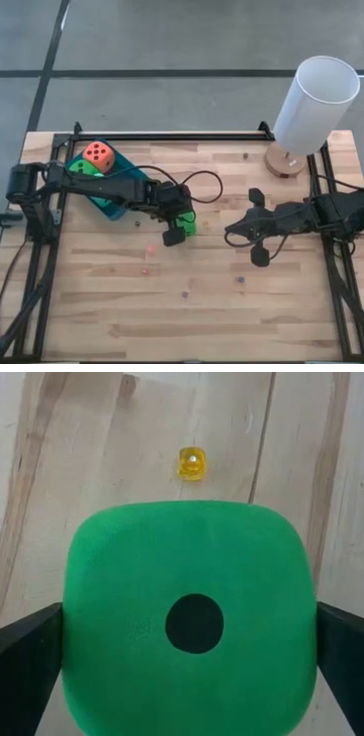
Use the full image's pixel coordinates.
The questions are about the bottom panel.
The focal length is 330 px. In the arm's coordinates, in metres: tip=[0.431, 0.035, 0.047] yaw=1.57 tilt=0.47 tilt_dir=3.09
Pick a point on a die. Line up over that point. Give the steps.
Die: pixel (188, 624)
Where the gripper would land: (189, 613)
Gap right in the picture ≈ -0.002 m
Gap up in the picture ≈ -0.003 m
Picture right, in the arm's axes = (cos(yaw), sin(yaw)) = (cos(1.57), sin(1.57)) = (0.001, 1.000)
Picture up, in the arm's axes = (-sin(yaw), cos(yaw)) = (-1.000, 0.001)
Move = gap right × picture right + gap up × picture up = -0.002 × (0.001, 1.000) + (-0.003) × (-1.000, 0.001) = (0.003, -0.002) m
Goal = tip + move = (0.431, 0.035) + (0.003, -0.002) = (0.434, 0.033) m
Distance to move = √(0.003² + (-0.002)²) = 0.004 m
Lined up already (within 0.02 m)? 0.004 < 0.02, so yes
